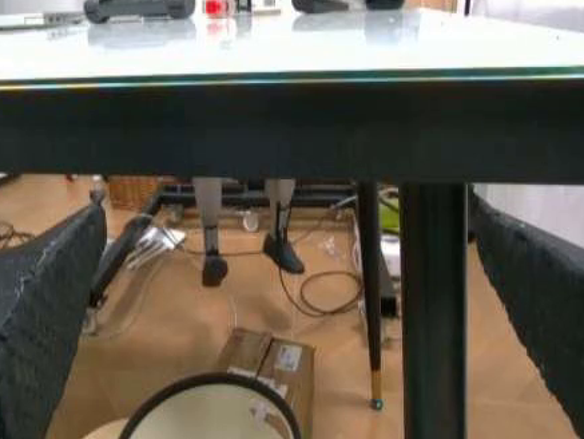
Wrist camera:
Find which of the spot at (370, 416) and the spot at (449, 424) lies farther from the camera.
The spot at (370, 416)
How much farther into the scene does the spot at (115, 320) lie than the spot at (270, 135), in cm?
126.7 centimetres
Does the spot at (421, 434) lie farther from the camera than the spot at (475, 176)? Reply YES or NO.
YES
What depth would a depth sensor at the camera report for the spot at (509, 370), in cm?
130.6 centimetres
How much distance lies between the spot at (449, 424) and the spot at (370, 416), point to point, in cm?
87.5 centimetres
How far are the spot at (509, 370) and the spot at (421, 434) from each other, in cm?
109.5 centimetres
